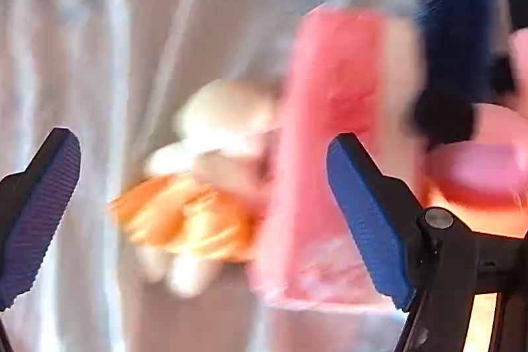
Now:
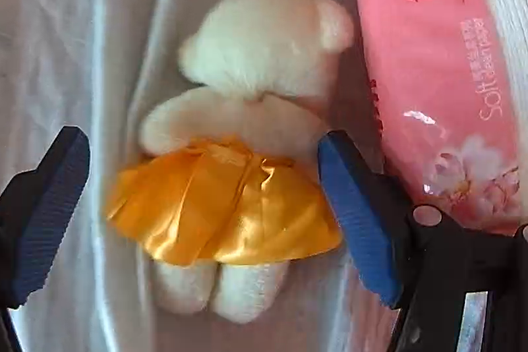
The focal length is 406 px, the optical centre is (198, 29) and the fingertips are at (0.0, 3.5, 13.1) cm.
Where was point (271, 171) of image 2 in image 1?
[213, 198]
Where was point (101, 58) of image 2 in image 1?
[120, 117]
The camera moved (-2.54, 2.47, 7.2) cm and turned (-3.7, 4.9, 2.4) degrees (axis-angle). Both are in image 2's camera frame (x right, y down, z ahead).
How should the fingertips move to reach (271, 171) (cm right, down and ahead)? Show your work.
In image 1: (213, 198)
Lens distortion: large, but it has little effect on this depth
With the camera's turn undone = (213, 198) rotated by (3.7, -4.9, -2.4) degrees = (185, 168)
Parallax in x = 185 - 271 = -86 px
Pixels from centre = 185 - 198 = -13 px
Depth = (focal length * move right - pixels from centre * move ahead) / parallax = (406 * (-2.54) - (-13) * 7.2) / (-86) = (-1031.24 - (-93.6)) / (-86) = -937.64 / (-86) = 10.9 cm
Right of the camera: about 2.1 cm
Down from the camera: about 4.0 cm
Offset = (right, down, depth) - fingertips = (2.1, 4.0, 10.9) - (0.0, 3.5, 13.1) = (2.1, 0.5, -2.2) cm
Between the fingers? maybe
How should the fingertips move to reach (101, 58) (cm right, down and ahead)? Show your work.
In image 1: (120, 117)
Lens distortion: too large to triangulate
Estimated depth: about 15.0 cm
Right of the camera = (x - centre x) * depth / focal length = (101 - 198) * 15.0 / 406 = -3.6 cm
Down from the camera = (y - centre y) * depth / focal length = (58 - 29) * 15.0 / 406 = 1.1 cm
Offset = (right, down, depth) - fingertips = (-3.6, 1.1, 15.0) - (0.0, 3.5, 13.1) = (-3.6, -2.4, 1.9) cm
Between the fingers? no
